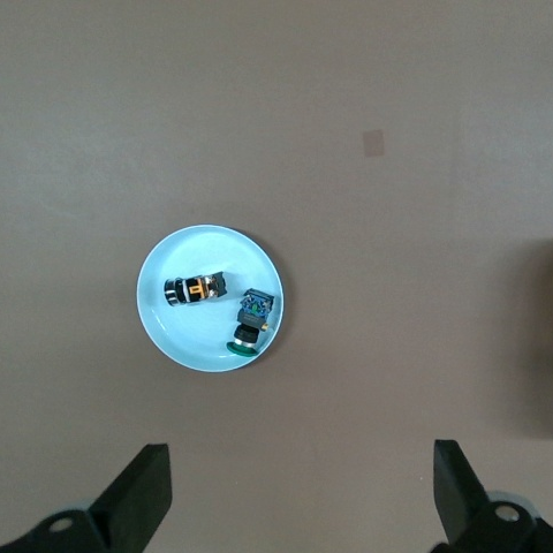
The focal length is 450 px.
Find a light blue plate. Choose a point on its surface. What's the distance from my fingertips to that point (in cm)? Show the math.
Where the fingertips would meet: at (305, 450), depth ≈ 16.4 cm
Light blue plate: at (192, 333), depth ≈ 57.4 cm
Forward = object depth − fingertip depth = 57.4 − 16.4 = 41.0 cm
Right of the fingertips ≈ -17.0 cm
Down from the fingertips ≈ 0.5 cm
Distance = √(forward² + right² + down²) = √(41.0² + (-17.0)² + 0.5²) = 44.4 cm
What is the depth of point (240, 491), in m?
0.604
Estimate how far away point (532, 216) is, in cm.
52.7
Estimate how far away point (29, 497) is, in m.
0.628
